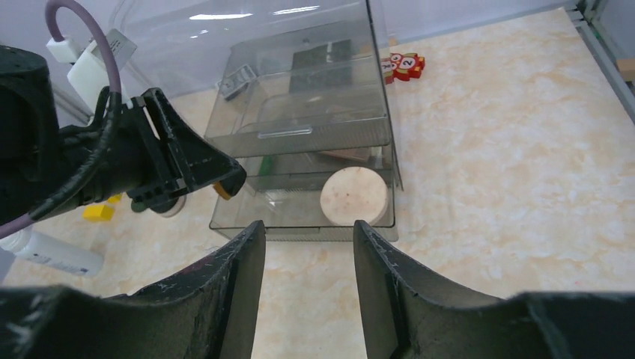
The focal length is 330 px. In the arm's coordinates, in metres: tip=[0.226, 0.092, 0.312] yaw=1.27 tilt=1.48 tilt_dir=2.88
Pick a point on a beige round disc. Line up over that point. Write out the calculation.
Beige round disc: pixel (353, 197)
Going straight down, the gripper lands at: (392, 335)
Offset right in the picture ≈ -0.021 m
Offset up in the picture ≈ 0.154 m
Picture right, in the arm's axes = (cos(yaw), sin(yaw)) = (cos(1.27), sin(1.27)) = (0.296, 0.955)
Picture up, in the arm's axes = (-sin(yaw), cos(yaw)) = (-0.955, 0.296)
Move = offset right × picture right + offset up × picture up = -0.021 × (0.296, 0.955) + 0.154 × (-0.955, 0.296) = (-0.153, 0.026) m
New position = tip + move = (0.226, 0.092) + (-0.153, 0.026) = (0.073, 0.118) m
Length of the move = √((-0.153)² + 0.026²) = 0.155 m
Lined up to begin with (within 0.02 m)? 0.155 ≥ 0.02, so no
